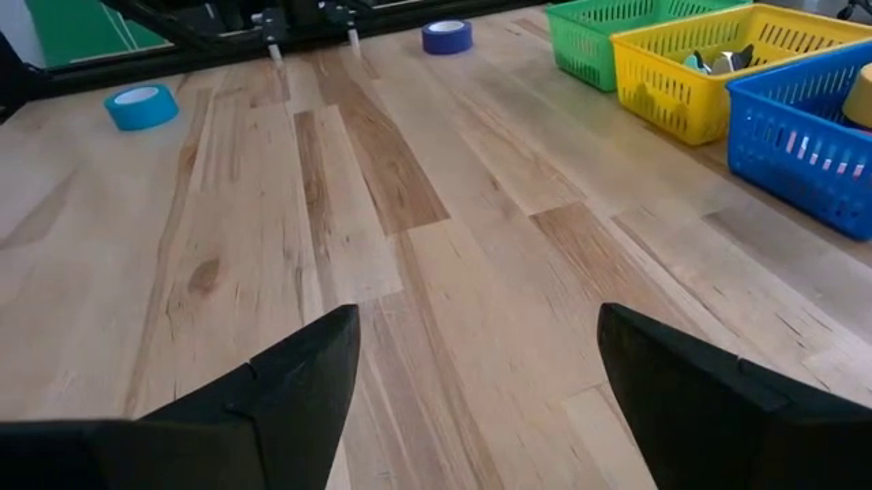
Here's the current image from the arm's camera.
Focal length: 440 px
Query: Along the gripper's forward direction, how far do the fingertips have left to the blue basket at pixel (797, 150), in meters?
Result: Approximately 0.146 m.
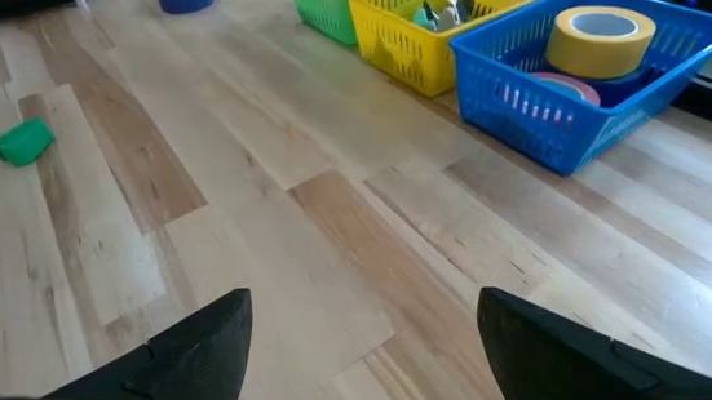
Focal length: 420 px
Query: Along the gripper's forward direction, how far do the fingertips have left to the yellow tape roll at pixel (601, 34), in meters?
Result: Approximately 0.222 m.
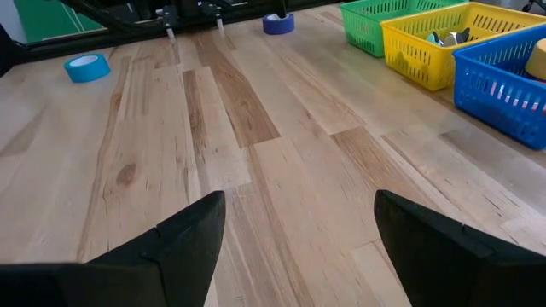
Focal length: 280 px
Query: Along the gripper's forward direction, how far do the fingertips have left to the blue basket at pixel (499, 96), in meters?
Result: Approximately 0.146 m.
